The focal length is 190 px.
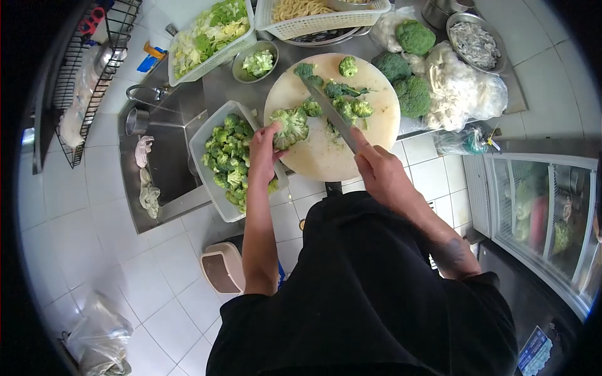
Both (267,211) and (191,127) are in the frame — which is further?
(191,127)

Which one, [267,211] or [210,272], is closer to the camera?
[267,211]

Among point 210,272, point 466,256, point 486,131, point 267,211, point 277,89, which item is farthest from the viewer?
point 210,272

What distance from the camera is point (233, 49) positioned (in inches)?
16.66

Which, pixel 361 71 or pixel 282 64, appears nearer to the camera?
pixel 361 71

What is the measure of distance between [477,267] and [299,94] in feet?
2.024

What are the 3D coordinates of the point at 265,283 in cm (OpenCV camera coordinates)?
(-10.6, 18.9, 36.2)

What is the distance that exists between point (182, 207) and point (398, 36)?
1.051 metres

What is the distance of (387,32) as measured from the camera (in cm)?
41.7

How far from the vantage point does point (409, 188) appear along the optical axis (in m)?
0.291

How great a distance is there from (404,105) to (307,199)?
3.477 feet

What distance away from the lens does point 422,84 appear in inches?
16.24

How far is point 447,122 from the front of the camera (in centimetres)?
45.8

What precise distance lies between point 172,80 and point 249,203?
1.700ft

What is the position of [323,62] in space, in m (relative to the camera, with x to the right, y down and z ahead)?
(0.020, -0.362, 0.450)

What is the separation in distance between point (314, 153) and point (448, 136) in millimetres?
763

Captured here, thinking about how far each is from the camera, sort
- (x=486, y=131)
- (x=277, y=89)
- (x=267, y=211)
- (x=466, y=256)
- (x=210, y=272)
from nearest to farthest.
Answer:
(x=466, y=256) < (x=267, y=211) < (x=277, y=89) < (x=486, y=131) < (x=210, y=272)

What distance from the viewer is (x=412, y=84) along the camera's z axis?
1.365 ft

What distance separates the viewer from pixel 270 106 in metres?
0.487

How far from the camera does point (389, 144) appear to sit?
0.451m

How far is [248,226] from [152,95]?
881 mm

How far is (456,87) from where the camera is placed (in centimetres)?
38.3

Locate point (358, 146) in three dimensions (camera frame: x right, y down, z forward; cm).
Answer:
(7.2, -7.9, 32.0)
